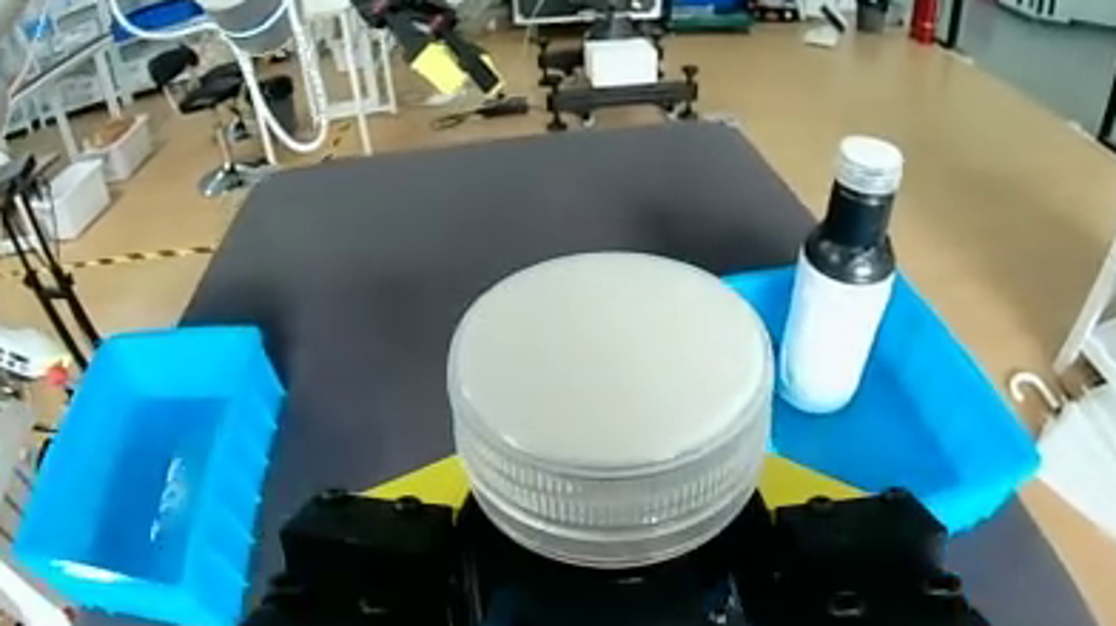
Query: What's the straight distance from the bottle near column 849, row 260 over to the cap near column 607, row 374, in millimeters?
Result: 304
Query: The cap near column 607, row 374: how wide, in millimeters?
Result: 42
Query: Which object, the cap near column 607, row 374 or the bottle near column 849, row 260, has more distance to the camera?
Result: bottle
